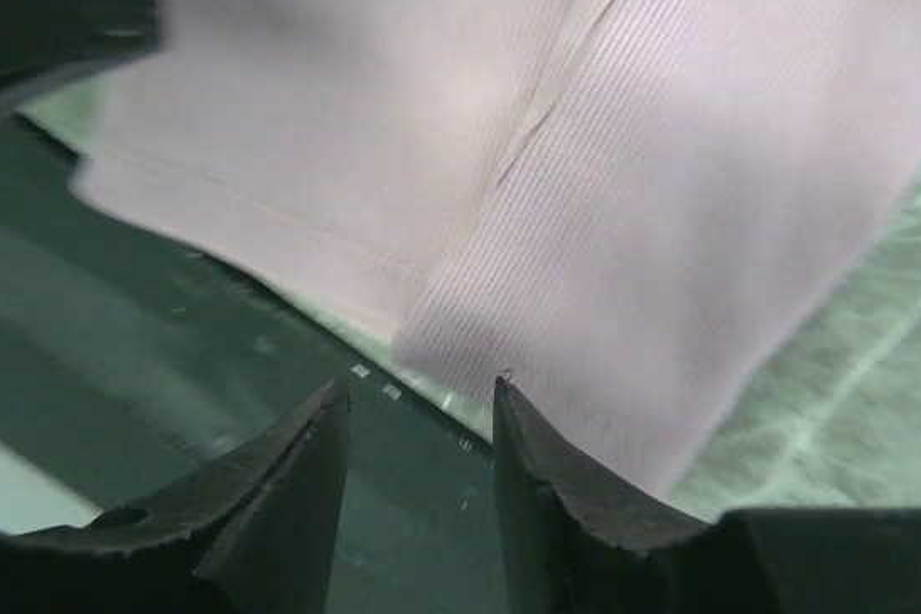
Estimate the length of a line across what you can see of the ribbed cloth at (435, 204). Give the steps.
Actual size ≈ 20.2 cm
Endpoints: (91, 204), (893, 204)
Size in pixels = 893 − 91 = 802 px
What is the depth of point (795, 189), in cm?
13.8
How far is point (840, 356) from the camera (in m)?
0.160
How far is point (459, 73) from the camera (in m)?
0.153
